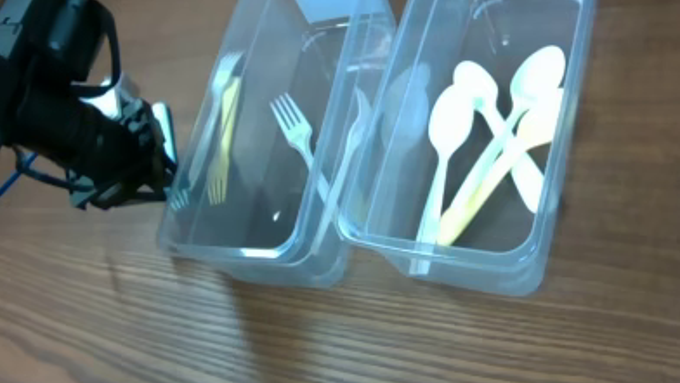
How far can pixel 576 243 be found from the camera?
1.330ft

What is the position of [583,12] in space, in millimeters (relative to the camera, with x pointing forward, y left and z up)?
(404, -173, 127)

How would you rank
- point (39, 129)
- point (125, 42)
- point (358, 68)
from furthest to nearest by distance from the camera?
point (125, 42) → point (358, 68) → point (39, 129)

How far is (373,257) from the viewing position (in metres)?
0.466

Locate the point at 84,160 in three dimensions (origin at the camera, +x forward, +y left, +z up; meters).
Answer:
(0.458, 0.209, 0.025)

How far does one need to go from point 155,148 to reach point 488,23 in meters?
0.325

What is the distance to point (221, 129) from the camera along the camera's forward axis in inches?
19.59

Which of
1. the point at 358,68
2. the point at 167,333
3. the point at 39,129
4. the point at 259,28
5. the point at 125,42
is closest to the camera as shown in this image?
the point at 39,129

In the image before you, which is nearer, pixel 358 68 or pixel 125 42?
pixel 358 68

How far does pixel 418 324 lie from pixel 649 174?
0.201 m

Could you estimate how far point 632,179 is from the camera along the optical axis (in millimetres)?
411

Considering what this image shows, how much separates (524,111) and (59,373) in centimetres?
49.9

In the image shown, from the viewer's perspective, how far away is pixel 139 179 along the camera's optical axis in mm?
506

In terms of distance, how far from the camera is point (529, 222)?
42.1 cm

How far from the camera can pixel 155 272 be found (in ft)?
1.824

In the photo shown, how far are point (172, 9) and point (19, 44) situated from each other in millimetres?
388

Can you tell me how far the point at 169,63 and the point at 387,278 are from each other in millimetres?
428

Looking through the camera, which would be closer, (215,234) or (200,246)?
(200,246)

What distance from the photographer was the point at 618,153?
1.394 feet

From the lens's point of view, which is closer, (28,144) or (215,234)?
(28,144)

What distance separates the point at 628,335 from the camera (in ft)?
1.193

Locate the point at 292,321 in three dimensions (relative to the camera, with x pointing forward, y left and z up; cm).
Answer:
(46.9, 4.0, -10.9)

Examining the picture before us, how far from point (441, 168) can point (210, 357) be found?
0.256 metres
